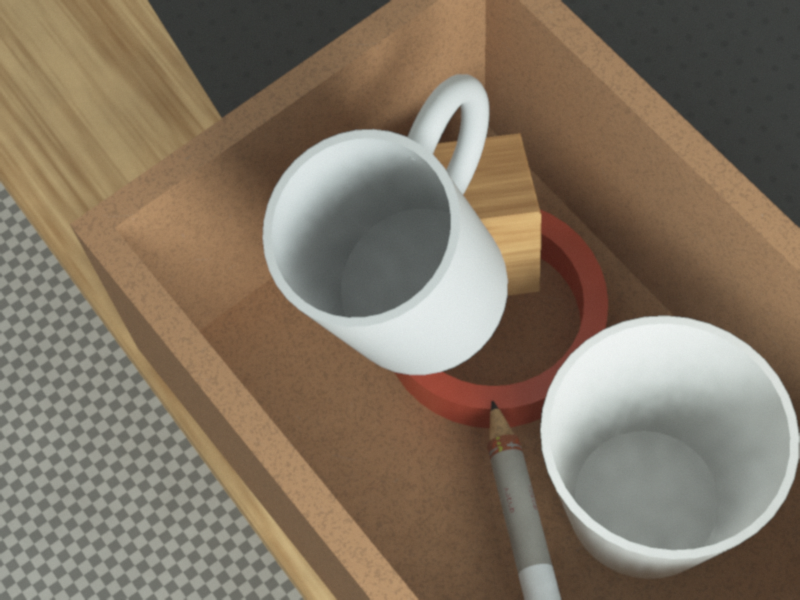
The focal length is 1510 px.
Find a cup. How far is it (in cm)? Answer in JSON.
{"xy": [667, 444], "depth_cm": 62.3}
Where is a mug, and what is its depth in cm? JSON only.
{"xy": [392, 239], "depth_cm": 57.9}
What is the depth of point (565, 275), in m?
0.655
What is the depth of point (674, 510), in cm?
61.1
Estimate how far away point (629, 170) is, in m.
0.594
